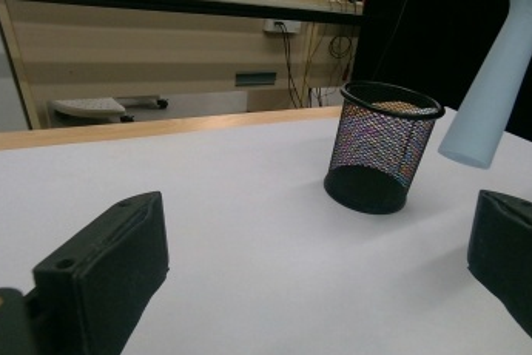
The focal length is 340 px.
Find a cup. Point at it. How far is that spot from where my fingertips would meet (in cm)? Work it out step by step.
Where the fingertips would meet: at (309, 207), depth ~ 11.4 cm
Cup: at (390, 114), depth ~ 25.5 cm
Forward = object depth - fingertip depth = 25.5 - 11.4 = 14.1 cm
Right of the fingertips ~ 7.4 cm
Down from the fingertips ~ -6.1 cm
Distance = sqrt(forward**2 + right**2 + down**2) = sqrt(14.1**2 + 7.4**2 + (-6.1)**2) = 17.1 cm
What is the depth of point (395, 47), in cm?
137.4
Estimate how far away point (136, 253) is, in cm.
7.6
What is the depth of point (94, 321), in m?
0.061
